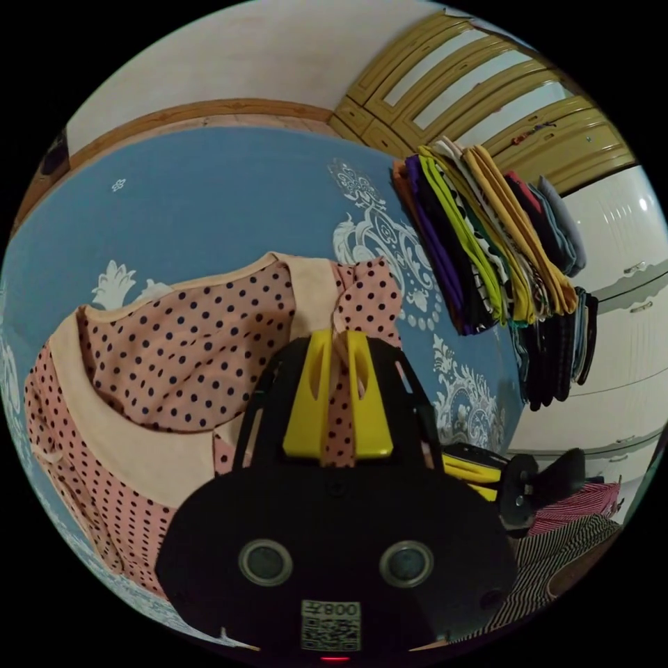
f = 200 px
The point at (x=214, y=332) has a depth from the camera of seven inches.
Relative to the camera, the point at (x=443, y=219) sits at a depth of thirteen inches.
The point at (x=415, y=287) sits fourteen inches from the camera.
Between the point at (x=444, y=350) and the point at (x=250, y=343), the more distant from the lens is the point at (x=444, y=350).
Measured in 3D, the distance from the point at (x=214, y=332) to the point at (x=444, y=350) is fifteen inches.
The range from the camera to the point at (x=258, y=210) is nine inches.
distance from the point at (x=250, y=343) to the point at (x=258, y=210) is roughly seven inches
